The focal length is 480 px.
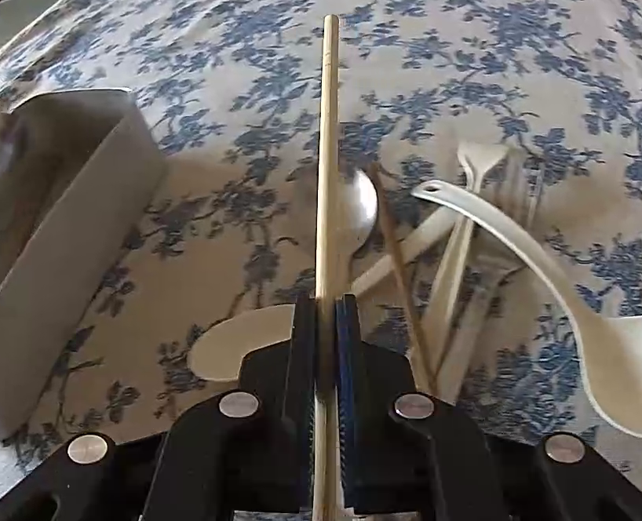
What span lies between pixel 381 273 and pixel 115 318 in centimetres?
13.2

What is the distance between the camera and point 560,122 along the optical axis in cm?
25.0

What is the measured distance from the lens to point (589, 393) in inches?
5.98

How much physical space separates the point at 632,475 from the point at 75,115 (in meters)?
0.366

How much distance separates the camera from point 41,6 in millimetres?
626

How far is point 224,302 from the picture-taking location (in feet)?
0.727

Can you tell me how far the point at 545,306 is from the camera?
0.619 ft

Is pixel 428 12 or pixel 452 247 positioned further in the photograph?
pixel 428 12

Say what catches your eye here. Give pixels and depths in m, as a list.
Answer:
- metal spoon (359, 205): 0.235 m
- dark chopstick (399, 267): 0.206 m
- tray (69, 244): 0.215 m

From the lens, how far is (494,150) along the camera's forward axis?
21.7cm

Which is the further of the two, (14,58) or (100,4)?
(100,4)

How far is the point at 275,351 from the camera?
0.101 m

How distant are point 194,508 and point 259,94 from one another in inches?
11.82

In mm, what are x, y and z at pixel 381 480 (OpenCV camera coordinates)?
(10, 36, 72)

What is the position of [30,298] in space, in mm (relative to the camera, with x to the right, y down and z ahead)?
(-132, 22, 193)

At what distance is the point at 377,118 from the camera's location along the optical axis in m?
0.280

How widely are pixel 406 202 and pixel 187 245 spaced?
0.376 ft

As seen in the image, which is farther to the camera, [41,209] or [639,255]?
[41,209]
